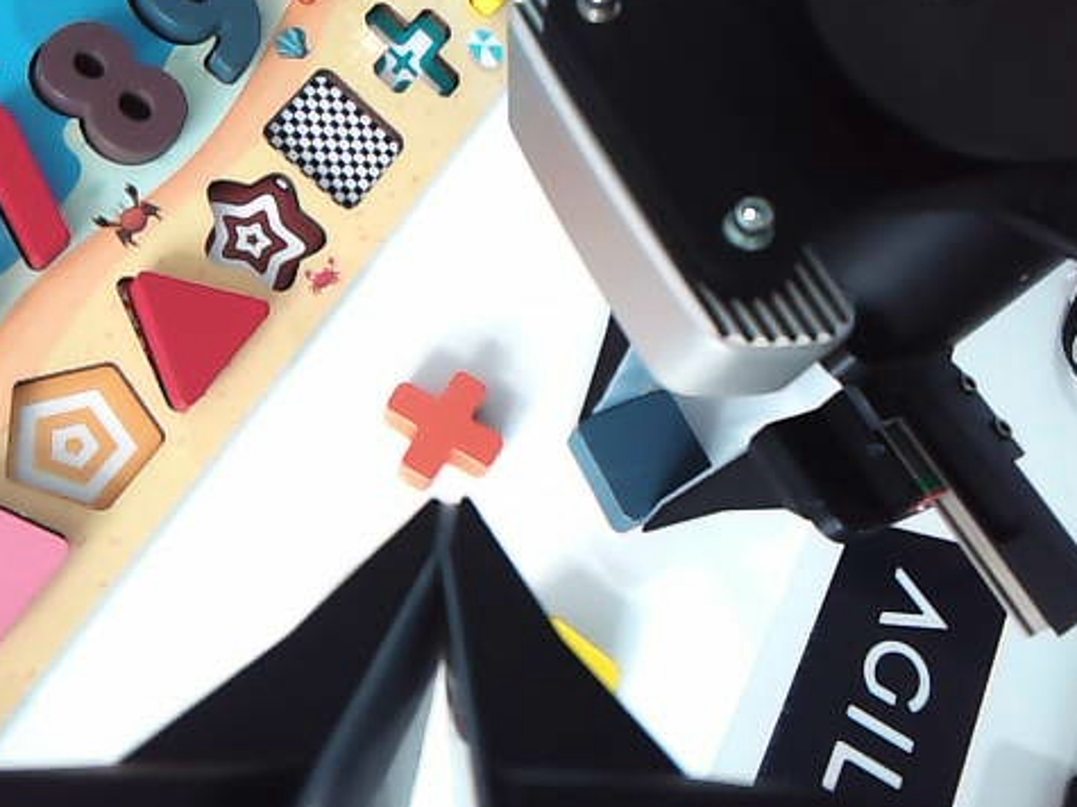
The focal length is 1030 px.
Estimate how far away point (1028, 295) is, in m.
0.492
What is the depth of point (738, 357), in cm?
13.8
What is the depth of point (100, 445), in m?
0.300
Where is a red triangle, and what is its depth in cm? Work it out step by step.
Location: (196, 325)
Edge pixels: (131, 282), (227, 361)
Size in pixels = sqrt((227 - 131)^2 + (361 - 282)^2) = 124 px
True size ≈ 3.6 cm
Distance = focal length * true size / size in pixels = 1030 * 3.6 / 124 = 29.9 cm
